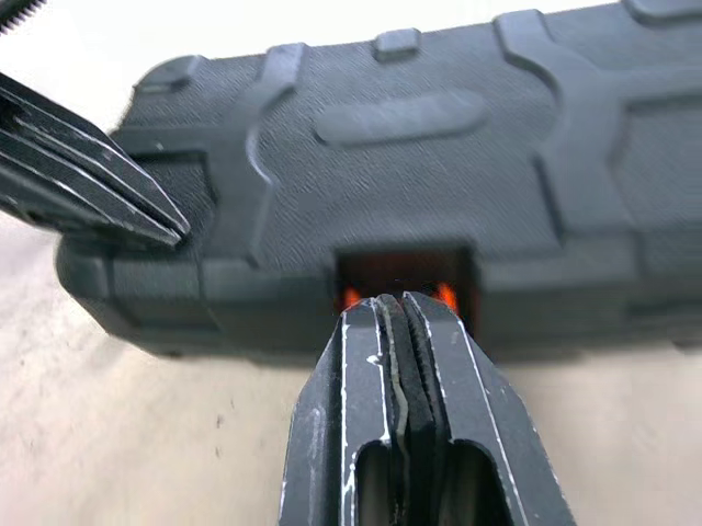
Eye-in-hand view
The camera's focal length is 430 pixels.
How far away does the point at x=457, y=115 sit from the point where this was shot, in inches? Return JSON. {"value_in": 5.3}
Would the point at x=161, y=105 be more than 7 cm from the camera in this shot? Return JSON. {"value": true}
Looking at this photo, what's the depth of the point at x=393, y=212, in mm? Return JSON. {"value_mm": 117}
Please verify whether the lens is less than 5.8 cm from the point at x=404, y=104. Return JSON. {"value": false}
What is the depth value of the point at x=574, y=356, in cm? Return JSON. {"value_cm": 13.0}
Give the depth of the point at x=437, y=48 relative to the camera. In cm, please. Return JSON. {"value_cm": 15.7}
